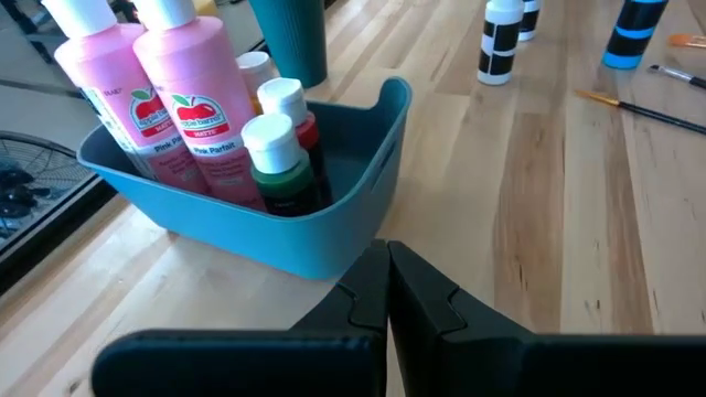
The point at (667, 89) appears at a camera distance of 33.1 cm.
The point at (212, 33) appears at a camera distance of 18.9 cm.
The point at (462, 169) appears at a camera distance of 29.2 cm.
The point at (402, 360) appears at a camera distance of 8.5 cm.
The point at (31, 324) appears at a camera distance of 23.7 cm.
